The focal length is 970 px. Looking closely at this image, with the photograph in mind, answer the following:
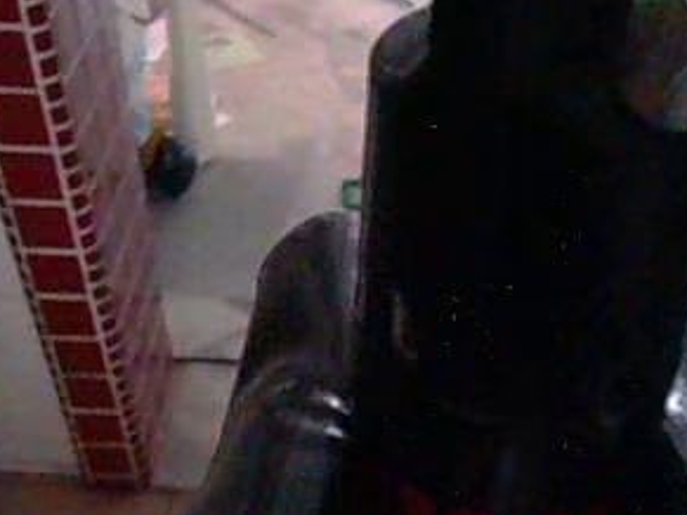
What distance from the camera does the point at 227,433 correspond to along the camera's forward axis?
7.6 centimetres

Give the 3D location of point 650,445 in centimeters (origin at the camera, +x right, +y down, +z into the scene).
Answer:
(2.3, 1.4, 6.9)

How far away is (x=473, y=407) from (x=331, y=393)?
1.4cm

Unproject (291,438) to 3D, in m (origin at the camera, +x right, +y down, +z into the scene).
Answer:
(-0.004, 0.013, 0.070)

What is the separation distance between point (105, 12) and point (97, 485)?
19.40 inches

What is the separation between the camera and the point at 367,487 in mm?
71

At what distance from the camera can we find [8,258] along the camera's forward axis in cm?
85.4

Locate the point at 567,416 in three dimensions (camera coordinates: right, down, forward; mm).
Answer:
(15, 11, 64)

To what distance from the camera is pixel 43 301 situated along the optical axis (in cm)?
87.1

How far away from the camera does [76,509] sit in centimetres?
101.9

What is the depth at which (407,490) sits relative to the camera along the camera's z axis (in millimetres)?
71

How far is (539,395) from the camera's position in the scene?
6.3 cm

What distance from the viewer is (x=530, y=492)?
0.068 metres

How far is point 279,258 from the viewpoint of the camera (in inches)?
3.89
